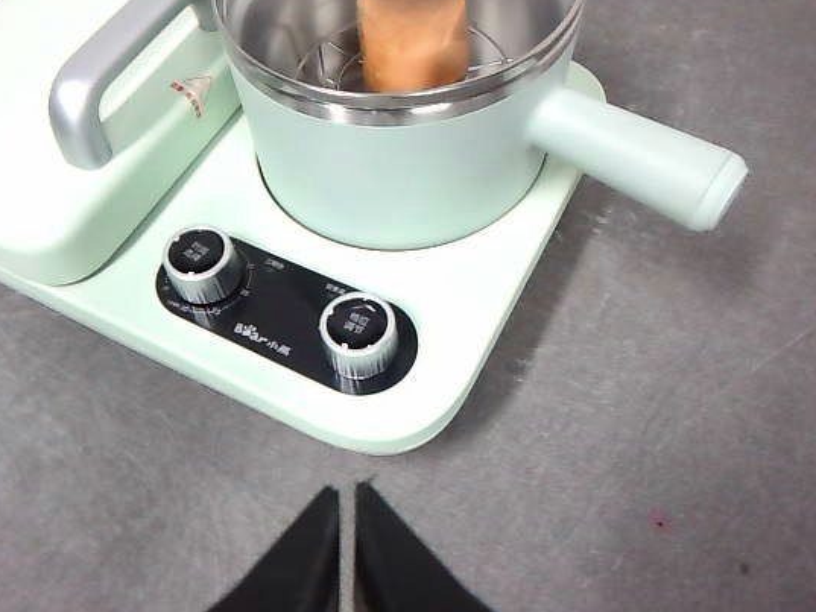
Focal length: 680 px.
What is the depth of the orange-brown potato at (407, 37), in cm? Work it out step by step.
True span ≈ 4.8 cm
Opposite edges: (359, 37), (468, 37)
Span in the image = 468 - 359 = 109 px
Distance from the camera = focal length × true span / span in the image = 680 × 4.8 / 109 = 29.9 cm
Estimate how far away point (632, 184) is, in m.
0.27
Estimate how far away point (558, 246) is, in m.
0.39
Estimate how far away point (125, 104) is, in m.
0.34
